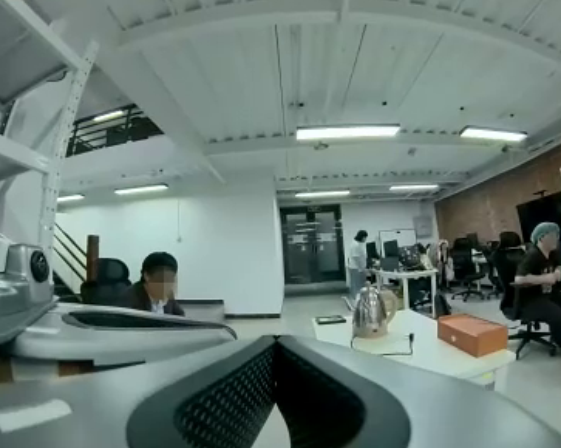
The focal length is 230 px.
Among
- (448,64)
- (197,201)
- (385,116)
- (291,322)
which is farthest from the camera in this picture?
(197,201)

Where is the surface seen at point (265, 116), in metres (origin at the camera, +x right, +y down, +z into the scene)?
(-0.197, -1.360, 2.800)

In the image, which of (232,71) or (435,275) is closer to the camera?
(232,71)

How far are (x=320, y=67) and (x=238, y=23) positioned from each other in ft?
3.209

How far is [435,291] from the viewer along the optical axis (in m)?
3.126

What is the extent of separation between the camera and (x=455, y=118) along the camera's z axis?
8.970ft

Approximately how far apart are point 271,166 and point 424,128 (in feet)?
8.977

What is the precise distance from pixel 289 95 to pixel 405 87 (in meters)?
1.314

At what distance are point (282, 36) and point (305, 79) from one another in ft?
1.948

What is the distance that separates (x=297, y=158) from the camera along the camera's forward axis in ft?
13.340

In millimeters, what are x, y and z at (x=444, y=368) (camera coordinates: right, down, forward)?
(490, 434, 550)

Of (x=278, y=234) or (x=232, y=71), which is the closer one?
(x=232, y=71)

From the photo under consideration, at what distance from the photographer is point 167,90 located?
213.2cm

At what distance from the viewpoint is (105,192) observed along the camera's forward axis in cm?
464.3

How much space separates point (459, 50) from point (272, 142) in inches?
98.84

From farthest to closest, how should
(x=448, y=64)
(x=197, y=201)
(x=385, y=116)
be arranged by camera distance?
1. (x=197, y=201)
2. (x=385, y=116)
3. (x=448, y=64)

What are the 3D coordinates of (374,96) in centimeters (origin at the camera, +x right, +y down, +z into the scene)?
(109.4, -148.4, 241.3)

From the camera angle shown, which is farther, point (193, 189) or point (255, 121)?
point (193, 189)

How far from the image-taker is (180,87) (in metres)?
2.119

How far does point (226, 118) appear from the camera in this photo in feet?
9.065

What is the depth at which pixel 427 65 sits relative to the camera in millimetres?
1848

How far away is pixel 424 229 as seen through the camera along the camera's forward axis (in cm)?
519.5

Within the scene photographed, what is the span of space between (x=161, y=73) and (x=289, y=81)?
127.6cm
